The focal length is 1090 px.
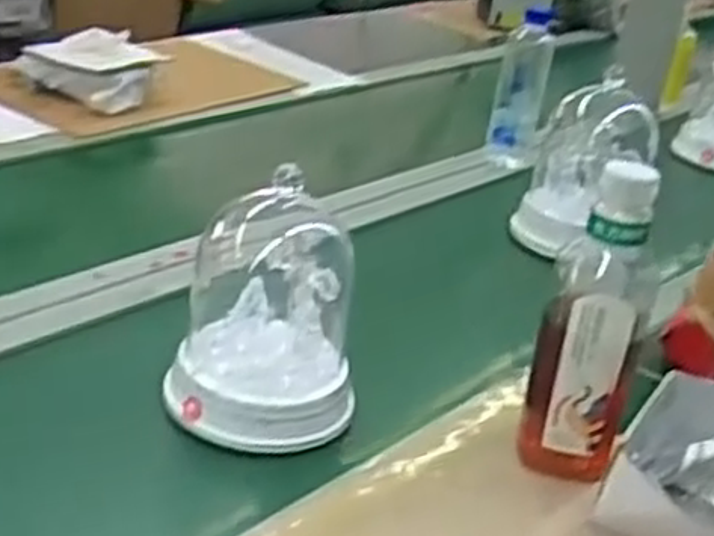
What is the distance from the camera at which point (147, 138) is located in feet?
5.18

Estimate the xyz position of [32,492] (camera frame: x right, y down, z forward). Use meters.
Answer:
(-0.267, 0.186, 0.886)

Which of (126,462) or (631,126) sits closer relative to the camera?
(126,462)

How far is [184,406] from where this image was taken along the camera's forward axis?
2.825ft

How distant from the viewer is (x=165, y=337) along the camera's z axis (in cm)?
95.3

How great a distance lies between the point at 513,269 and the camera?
1613 mm

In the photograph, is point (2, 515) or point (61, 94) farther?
point (61, 94)

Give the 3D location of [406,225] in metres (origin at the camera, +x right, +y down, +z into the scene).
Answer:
(0.079, -0.067, 1.747)

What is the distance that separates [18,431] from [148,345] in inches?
5.20

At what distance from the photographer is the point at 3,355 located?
36.14 inches

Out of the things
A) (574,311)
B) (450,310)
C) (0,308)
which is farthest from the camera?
(450,310)

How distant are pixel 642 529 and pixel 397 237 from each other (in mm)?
1018

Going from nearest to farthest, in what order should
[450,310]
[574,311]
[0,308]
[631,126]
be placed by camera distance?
[574,311] → [0,308] → [631,126] → [450,310]

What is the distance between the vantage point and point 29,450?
0.89 meters

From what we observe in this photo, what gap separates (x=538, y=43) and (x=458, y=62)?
58.2 centimetres

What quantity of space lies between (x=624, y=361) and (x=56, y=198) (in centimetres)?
99.8

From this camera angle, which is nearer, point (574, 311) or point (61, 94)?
point (574, 311)

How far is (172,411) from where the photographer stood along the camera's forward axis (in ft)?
2.88

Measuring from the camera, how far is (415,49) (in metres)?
2.39

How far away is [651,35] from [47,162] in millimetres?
1041

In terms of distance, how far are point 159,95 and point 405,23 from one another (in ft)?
2.94

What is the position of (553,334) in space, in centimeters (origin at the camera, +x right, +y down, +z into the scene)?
(14.9, 5.0, 83.8)

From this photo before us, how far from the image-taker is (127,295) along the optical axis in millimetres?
1004
